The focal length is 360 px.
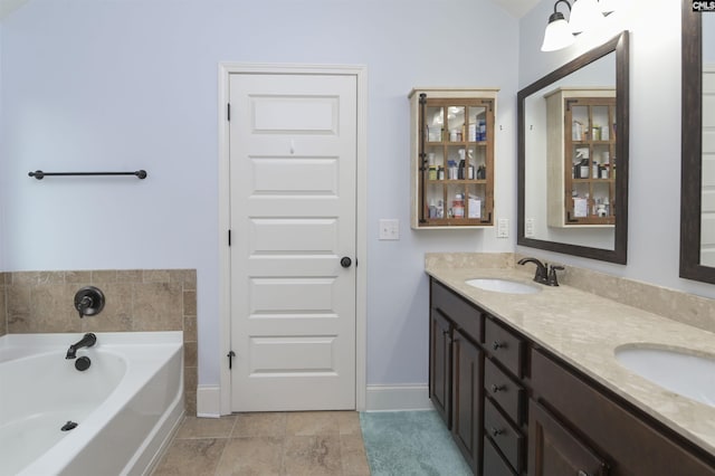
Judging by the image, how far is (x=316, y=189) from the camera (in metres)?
2.26

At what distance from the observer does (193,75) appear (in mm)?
2195

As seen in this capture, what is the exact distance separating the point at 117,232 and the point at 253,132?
1.04 meters

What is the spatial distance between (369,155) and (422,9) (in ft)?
3.20

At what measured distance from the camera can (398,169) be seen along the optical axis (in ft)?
7.51

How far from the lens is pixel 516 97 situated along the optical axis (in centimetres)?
230

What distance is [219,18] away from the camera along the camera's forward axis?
2.19 meters

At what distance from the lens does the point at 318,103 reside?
2.24m

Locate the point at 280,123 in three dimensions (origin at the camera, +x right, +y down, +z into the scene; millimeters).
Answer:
(-477, -714, 2234)

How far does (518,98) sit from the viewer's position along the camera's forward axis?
2.27 metres

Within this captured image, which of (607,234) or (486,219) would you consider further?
(486,219)

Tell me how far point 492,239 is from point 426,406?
1166mm

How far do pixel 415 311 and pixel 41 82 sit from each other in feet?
8.82

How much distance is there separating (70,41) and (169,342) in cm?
192

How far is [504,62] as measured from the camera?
2.30 metres

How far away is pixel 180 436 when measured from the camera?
206 cm

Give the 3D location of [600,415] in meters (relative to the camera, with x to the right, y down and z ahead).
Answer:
(0.58, 0.42, 0.85)

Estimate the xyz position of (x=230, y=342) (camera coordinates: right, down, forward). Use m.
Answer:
(-0.80, 0.66, 2.27)

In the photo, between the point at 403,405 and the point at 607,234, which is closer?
the point at 607,234

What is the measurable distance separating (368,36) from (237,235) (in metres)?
1.49
